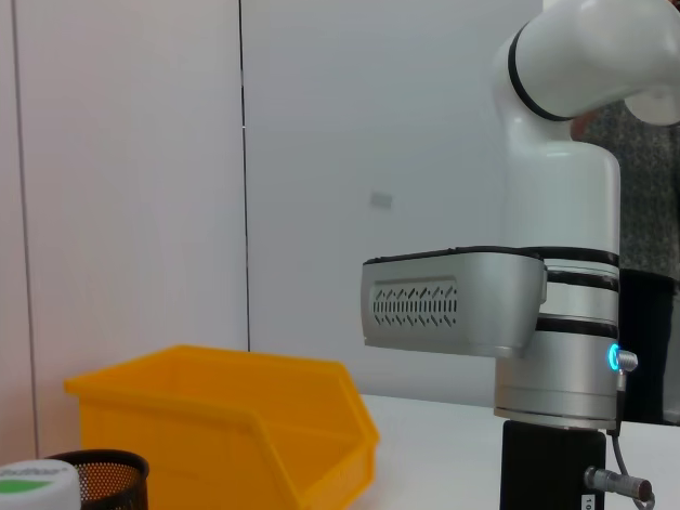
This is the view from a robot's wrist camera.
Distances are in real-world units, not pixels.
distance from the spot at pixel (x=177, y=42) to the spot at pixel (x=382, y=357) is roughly 48.2 centimetres
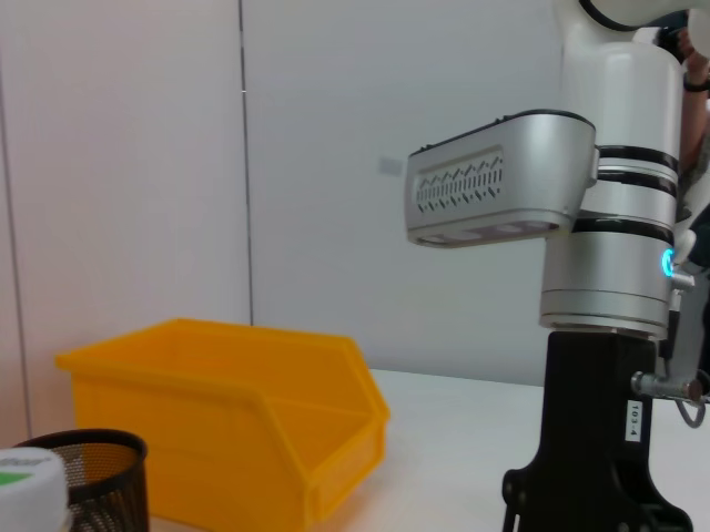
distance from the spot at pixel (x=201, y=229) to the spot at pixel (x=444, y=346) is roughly 34.0 centimetres
